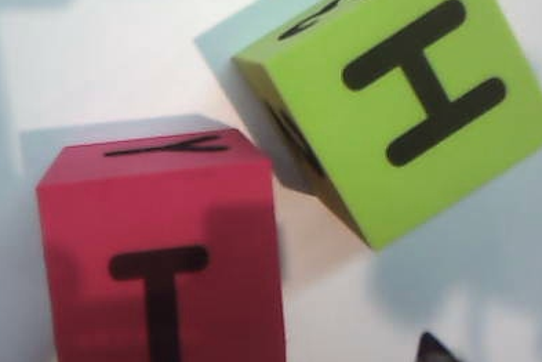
Query: After mirroring the image left-to-right, would the green block at pixel (x=402, y=91) sit to the right or left of the pinkish-red block at pixel (x=159, y=236)?
A) right
B) left
Result: B
Query: Of the two upright gridlines in a rule-of-thirds overlay, which one, left or right, is closer to the green block at pixel (x=402, y=91)?
A) right
B) left
Result: A
